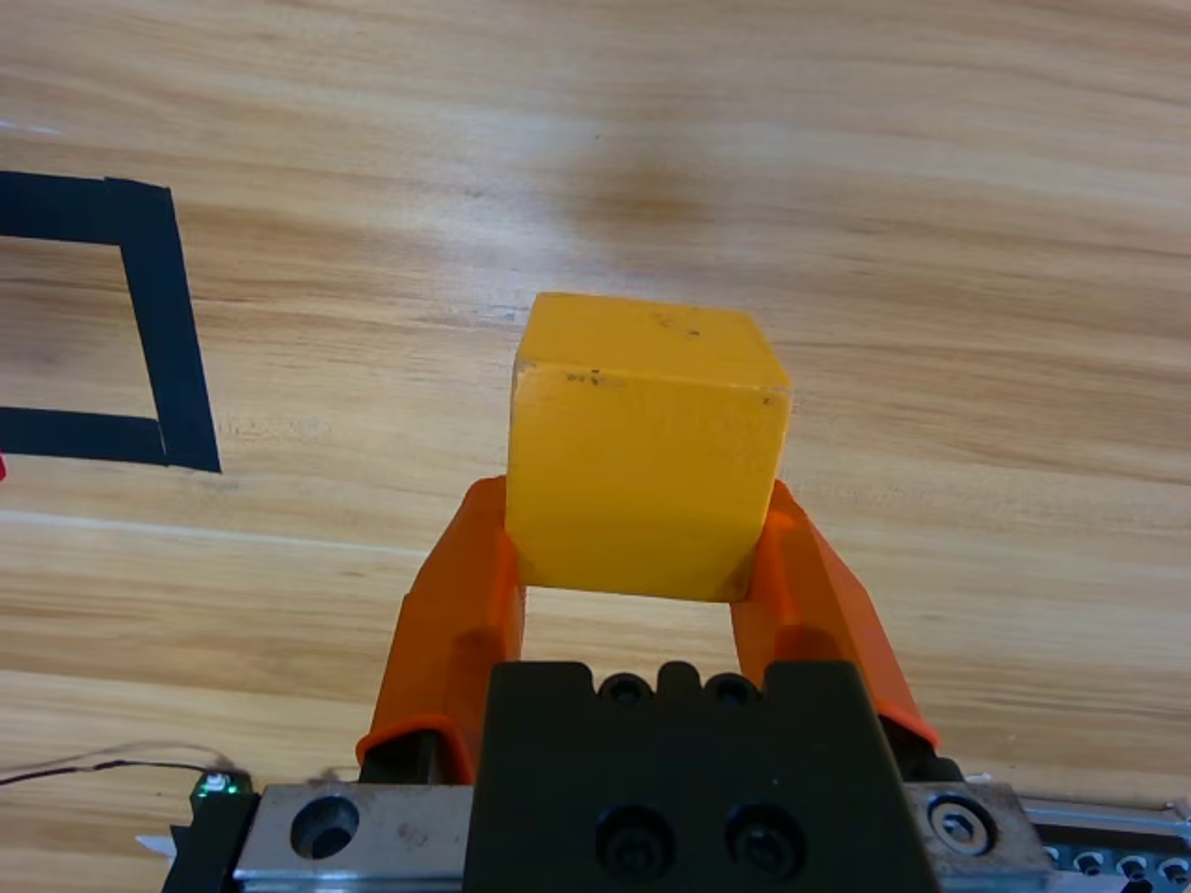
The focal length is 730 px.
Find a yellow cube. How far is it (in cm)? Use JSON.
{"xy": [652, 408], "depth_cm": 11.2}
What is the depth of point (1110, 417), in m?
0.250
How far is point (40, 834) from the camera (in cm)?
39.3
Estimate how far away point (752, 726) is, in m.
0.075
